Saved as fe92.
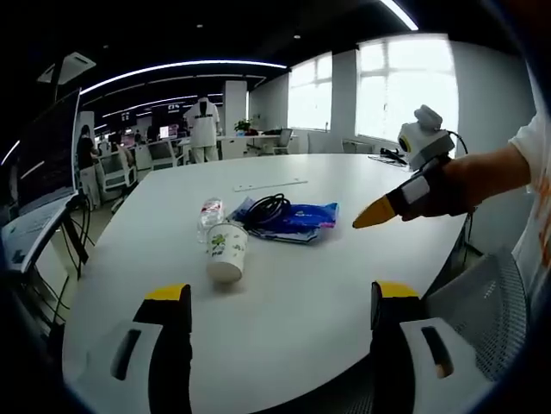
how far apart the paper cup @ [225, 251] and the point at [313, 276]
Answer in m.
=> Straight line: 0.141 m.
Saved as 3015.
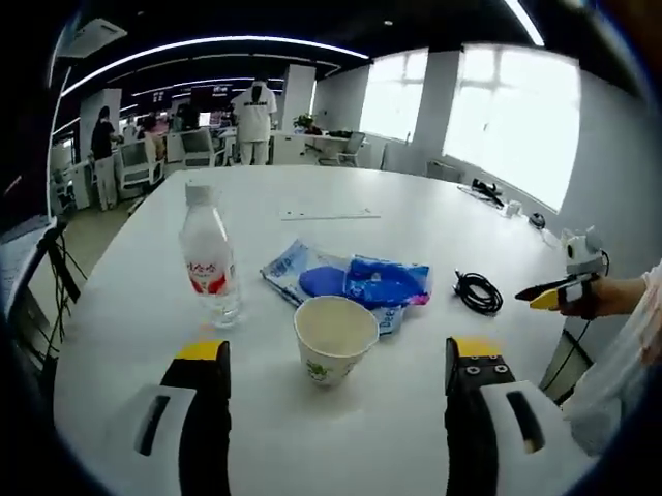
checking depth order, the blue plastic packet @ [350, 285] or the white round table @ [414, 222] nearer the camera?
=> The blue plastic packet, I think.
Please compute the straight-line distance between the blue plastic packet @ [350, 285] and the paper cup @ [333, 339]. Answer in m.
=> Best guess: 0.100 m.
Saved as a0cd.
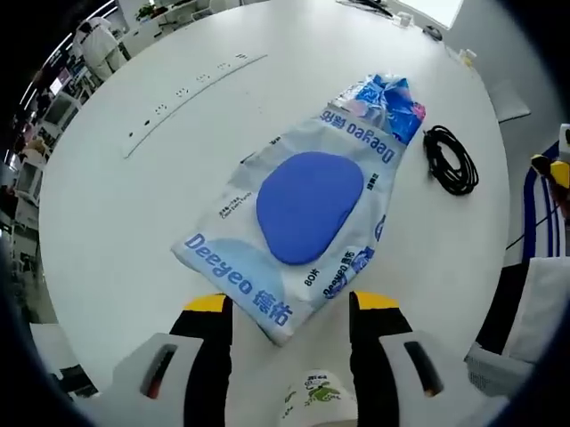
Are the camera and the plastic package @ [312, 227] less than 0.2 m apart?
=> yes
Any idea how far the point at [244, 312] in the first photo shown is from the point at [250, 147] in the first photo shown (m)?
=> That's roughly 3.885 m.
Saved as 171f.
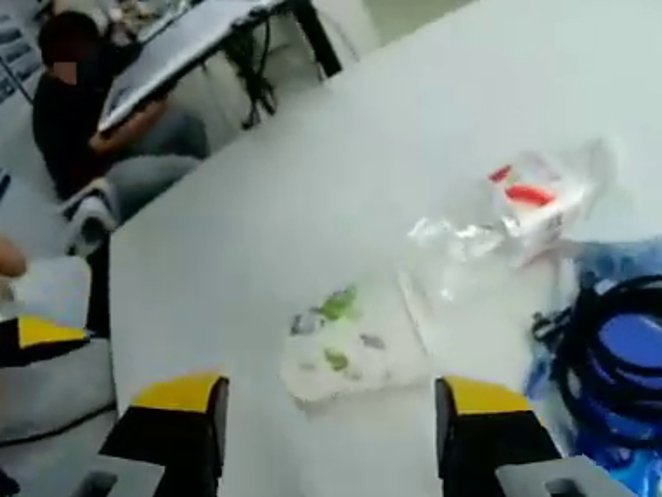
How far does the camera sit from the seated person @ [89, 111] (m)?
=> About 1.013 m from the camera.
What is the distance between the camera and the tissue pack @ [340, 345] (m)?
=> Looks like 0.183 m.
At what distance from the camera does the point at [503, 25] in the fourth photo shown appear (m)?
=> About 0.405 m from the camera.
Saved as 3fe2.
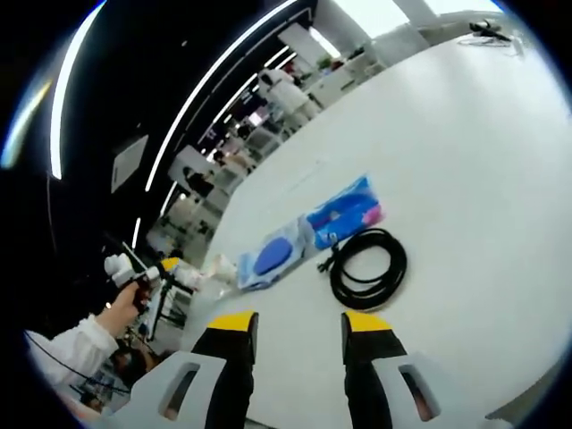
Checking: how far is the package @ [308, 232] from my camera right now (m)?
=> About 0.340 m from the camera.
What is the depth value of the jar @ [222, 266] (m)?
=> Depth: 0.412 m.
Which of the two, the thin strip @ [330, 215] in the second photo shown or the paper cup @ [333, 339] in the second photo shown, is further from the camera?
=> The thin strip sits farther back.
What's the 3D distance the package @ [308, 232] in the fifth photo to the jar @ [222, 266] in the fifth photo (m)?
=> Around 0.225 m.
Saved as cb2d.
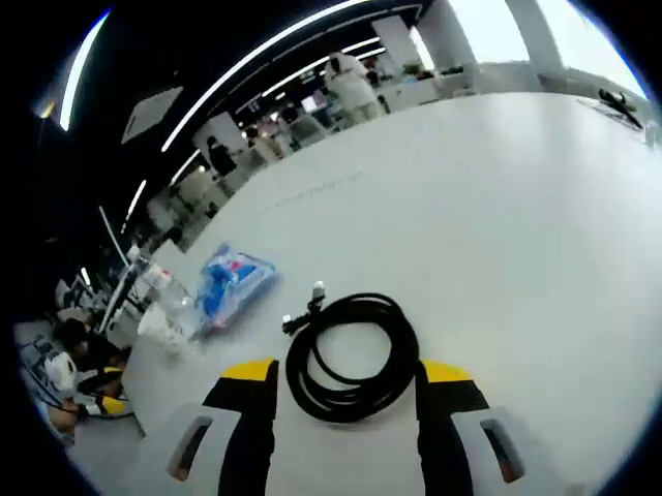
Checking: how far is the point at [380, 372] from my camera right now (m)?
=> Somewhere near 0.139 m.
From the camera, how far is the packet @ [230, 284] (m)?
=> Around 0.231 m.
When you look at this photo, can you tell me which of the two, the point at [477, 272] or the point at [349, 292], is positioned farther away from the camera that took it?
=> The point at [349, 292], by depth.
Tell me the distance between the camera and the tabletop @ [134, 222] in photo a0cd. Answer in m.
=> Looks like 0.157 m.
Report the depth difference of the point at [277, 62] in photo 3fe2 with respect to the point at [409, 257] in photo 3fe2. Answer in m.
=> Just about 3.745 m.
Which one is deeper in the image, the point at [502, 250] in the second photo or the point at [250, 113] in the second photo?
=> The point at [250, 113] in the second photo is further.
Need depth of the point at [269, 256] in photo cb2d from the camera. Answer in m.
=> Close to 0.342 m.
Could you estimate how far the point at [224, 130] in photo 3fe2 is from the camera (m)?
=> Estimated at 3.204 m.
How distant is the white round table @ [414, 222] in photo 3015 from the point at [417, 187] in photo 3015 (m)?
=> Around 0.510 m, point to point.
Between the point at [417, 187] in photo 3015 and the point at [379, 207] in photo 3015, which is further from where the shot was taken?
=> the point at [417, 187] in photo 3015
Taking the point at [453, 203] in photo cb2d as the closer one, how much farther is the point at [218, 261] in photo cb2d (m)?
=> That's about 0.081 m.
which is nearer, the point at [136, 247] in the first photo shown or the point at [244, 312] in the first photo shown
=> The point at [244, 312] in the first photo shown is in front.
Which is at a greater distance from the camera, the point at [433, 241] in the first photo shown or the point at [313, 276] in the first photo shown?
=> I'd go with the point at [433, 241] in the first photo shown.
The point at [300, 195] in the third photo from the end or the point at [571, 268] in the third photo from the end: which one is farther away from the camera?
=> The point at [300, 195] in the third photo from the end, by depth.
